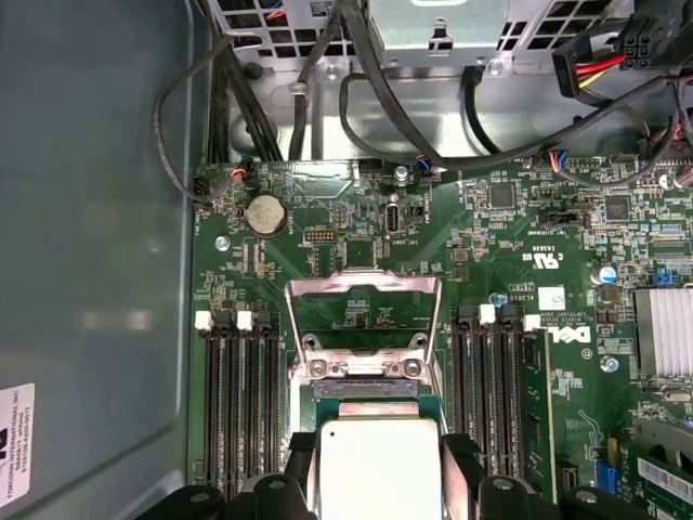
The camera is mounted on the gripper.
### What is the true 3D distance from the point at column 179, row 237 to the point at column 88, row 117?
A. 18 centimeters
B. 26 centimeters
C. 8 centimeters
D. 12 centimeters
C. 8 centimeters

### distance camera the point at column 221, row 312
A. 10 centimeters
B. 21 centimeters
B. 21 centimeters

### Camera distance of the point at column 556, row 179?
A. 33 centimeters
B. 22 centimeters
B. 22 centimeters

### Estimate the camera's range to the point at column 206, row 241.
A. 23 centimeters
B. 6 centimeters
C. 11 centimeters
A. 23 centimeters

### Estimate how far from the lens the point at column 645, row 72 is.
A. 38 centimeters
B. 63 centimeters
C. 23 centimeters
C. 23 centimeters

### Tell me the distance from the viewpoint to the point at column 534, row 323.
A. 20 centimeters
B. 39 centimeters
A. 20 centimeters

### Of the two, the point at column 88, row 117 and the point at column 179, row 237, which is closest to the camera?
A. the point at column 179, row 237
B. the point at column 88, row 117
B. the point at column 88, row 117

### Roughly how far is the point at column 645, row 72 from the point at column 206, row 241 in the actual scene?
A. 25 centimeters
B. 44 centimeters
A. 25 centimeters

